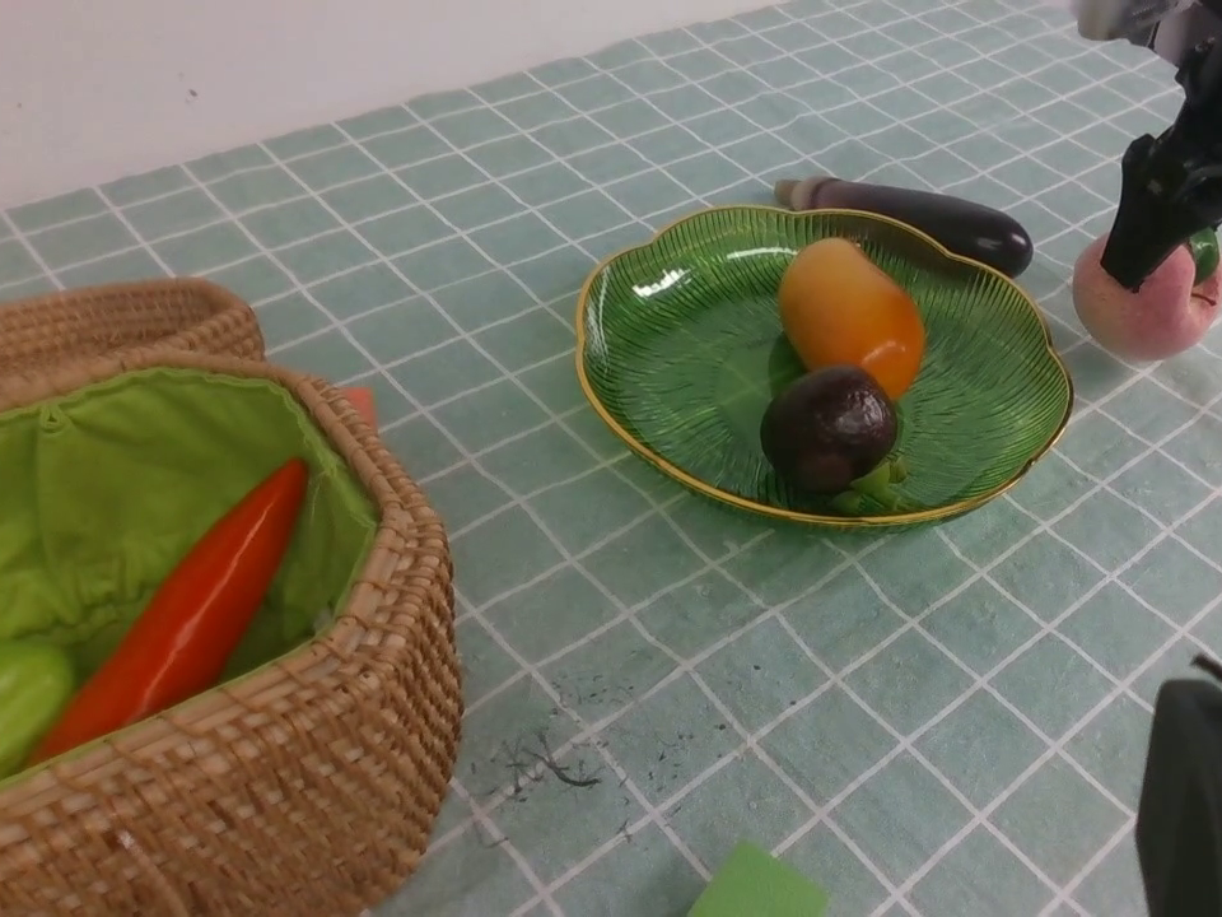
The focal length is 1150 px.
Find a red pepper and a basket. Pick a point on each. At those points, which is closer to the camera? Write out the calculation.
Red pepper: pixel (167, 664), depth ≈ 35.2 cm
Basket: pixel (246, 806), depth ≈ 29.4 cm
Compare the depths: 29.4 < 35.2
Closer to the camera: basket
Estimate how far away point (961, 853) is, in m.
0.406
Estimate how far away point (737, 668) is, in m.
0.451
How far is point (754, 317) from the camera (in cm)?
61.3
